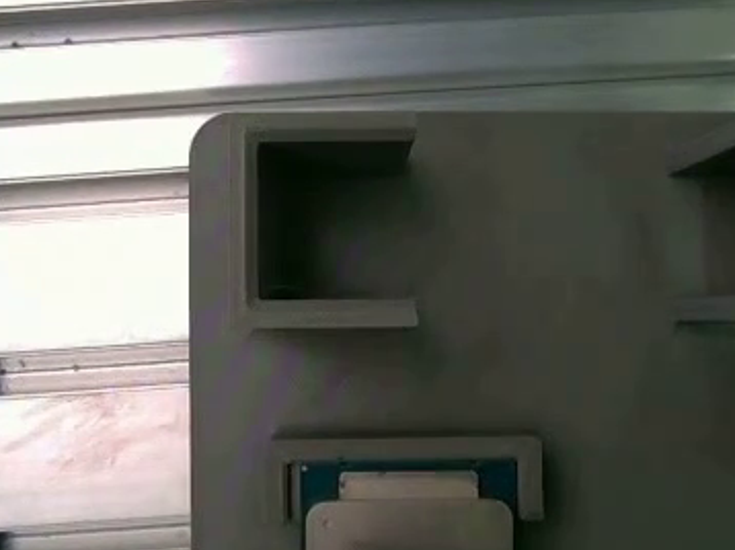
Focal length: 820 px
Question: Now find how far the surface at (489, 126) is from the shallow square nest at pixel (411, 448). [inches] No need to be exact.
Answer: 3 inches

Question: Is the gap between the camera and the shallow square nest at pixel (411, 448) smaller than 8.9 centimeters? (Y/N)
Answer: N

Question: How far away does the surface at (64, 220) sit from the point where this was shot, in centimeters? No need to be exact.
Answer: 19 centimeters

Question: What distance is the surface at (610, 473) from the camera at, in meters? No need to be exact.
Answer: 0.18 meters

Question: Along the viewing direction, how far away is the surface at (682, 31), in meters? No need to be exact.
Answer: 0.19 meters

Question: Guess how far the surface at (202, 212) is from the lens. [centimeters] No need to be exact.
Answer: 18 centimeters

